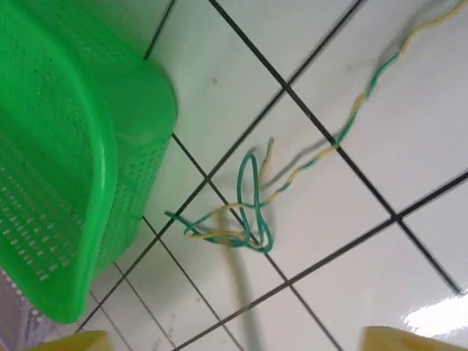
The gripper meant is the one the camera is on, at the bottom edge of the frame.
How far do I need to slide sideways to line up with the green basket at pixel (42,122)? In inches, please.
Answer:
left: 8.0 in
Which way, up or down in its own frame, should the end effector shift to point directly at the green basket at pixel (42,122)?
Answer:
down
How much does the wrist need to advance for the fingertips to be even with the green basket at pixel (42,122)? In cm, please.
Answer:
34.6 cm
